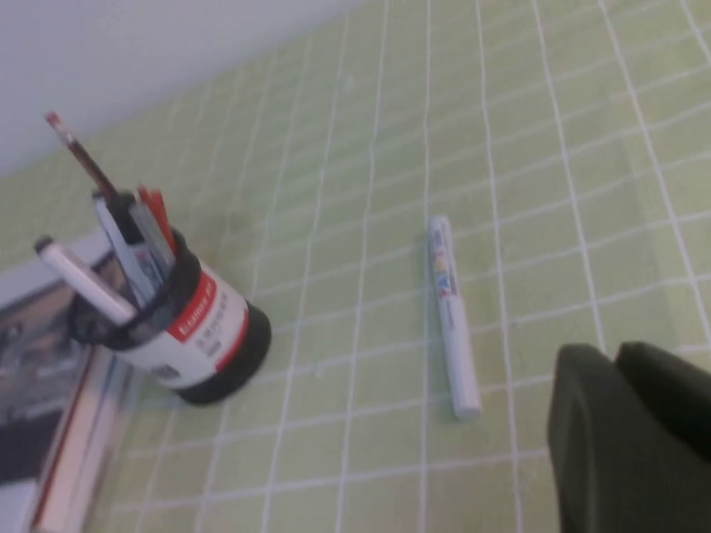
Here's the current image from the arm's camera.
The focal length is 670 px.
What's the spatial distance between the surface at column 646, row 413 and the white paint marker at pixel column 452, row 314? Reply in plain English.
Around 291 millimeters.
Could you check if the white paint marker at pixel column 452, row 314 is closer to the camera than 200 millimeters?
No
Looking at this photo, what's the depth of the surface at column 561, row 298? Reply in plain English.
I'd estimate 366 millimeters.
